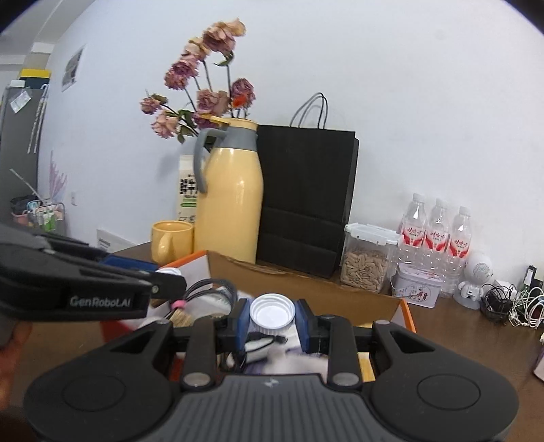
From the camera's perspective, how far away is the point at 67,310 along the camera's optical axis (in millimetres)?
70

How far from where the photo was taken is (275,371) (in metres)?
0.19

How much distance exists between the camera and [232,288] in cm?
31.1

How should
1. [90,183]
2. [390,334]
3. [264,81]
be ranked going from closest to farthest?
[390,334] → [264,81] → [90,183]

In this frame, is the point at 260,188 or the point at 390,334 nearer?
the point at 390,334

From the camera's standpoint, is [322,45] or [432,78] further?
[322,45]

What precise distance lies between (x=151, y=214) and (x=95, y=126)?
73.2 centimetres

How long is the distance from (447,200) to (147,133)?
1.07 metres

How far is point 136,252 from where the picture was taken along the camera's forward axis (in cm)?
54.5

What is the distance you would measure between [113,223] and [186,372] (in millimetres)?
1278

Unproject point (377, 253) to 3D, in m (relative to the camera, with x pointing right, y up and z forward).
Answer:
(0.214, -0.016, 0.489)

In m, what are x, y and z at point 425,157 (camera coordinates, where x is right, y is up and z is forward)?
(0.376, 0.216, 0.515)

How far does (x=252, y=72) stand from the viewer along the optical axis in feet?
2.11

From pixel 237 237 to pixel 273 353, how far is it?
322 millimetres

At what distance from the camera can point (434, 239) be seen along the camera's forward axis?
504mm

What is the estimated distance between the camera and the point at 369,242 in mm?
495

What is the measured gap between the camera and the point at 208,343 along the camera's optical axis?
0.07m

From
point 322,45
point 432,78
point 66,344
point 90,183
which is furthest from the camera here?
point 90,183

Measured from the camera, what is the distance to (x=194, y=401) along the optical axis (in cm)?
4.7

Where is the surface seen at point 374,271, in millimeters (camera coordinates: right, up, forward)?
(212, -54, 495)

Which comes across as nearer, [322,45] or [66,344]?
[66,344]

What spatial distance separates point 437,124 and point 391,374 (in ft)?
2.17

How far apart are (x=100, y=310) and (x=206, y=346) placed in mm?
55
